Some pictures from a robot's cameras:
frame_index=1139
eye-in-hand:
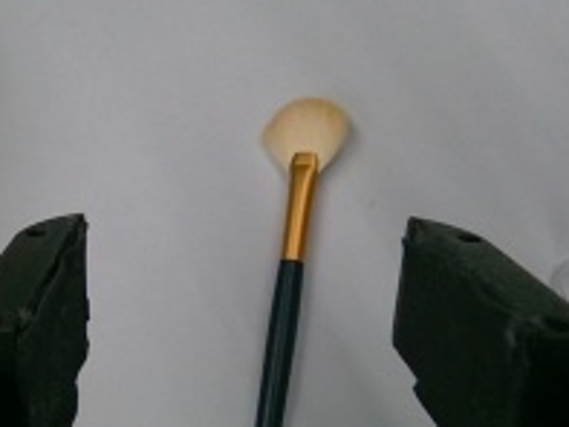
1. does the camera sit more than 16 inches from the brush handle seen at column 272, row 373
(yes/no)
No.
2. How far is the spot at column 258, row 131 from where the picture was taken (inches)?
8.0 inches, roughly.
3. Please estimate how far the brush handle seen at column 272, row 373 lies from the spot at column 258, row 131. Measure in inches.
roughly 3.0 inches
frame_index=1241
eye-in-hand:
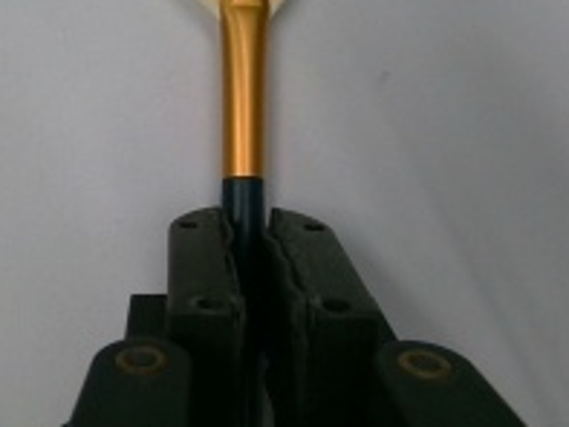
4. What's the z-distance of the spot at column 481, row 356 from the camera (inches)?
It's about 4.4 inches away.
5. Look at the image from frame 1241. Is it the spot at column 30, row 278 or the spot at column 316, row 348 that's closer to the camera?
The spot at column 316, row 348 is closer.
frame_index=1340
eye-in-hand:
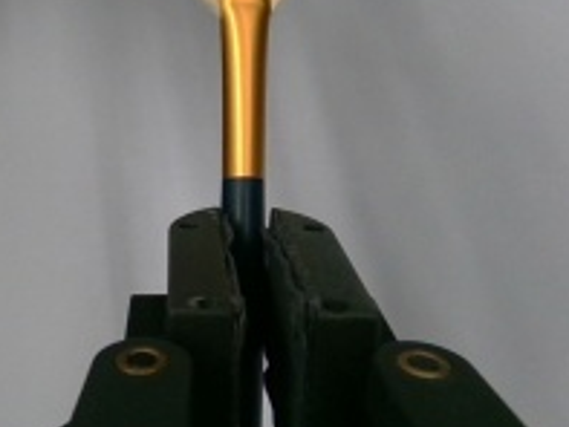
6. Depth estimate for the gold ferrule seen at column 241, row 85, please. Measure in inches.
Roughly 3.6 inches.
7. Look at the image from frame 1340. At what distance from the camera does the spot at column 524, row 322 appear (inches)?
Roughly 7.6 inches.
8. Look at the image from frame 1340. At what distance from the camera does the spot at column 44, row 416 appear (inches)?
Maybe 6.9 inches.
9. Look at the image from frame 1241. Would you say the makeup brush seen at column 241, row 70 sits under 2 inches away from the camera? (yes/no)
No.
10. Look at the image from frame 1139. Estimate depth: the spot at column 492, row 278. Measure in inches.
Depth: 3.3 inches.
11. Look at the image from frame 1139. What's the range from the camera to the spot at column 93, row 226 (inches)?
Roughly 7.5 inches from the viewpoint.
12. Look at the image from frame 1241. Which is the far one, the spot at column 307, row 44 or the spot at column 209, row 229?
The spot at column 307, row 44 is farther.
